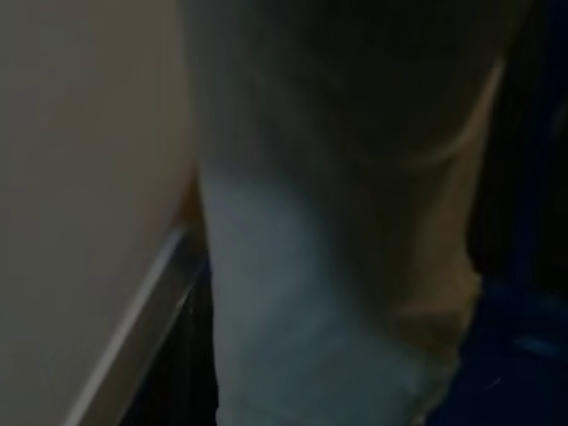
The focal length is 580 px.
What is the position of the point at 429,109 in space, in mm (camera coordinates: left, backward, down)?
(-10, -42, -7)

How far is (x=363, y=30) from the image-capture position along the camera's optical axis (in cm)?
4.0

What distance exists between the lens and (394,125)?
1.66 inches

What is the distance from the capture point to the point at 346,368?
0.182ft

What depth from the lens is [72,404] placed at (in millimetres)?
620

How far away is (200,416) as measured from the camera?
0.07 meters

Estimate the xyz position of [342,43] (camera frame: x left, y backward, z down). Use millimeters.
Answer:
(-4, -41, -12)

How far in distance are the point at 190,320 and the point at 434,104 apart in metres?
0.05

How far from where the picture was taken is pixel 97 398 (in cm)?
64.3

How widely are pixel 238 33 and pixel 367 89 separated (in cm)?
1.0

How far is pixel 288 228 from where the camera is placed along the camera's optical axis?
0.158ft

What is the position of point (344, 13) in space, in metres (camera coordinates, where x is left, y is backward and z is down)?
(-0.004, -0.040, -0.014)

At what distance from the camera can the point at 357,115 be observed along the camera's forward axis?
42 mm

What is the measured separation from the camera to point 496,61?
0.143 ft

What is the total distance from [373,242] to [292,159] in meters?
0.01
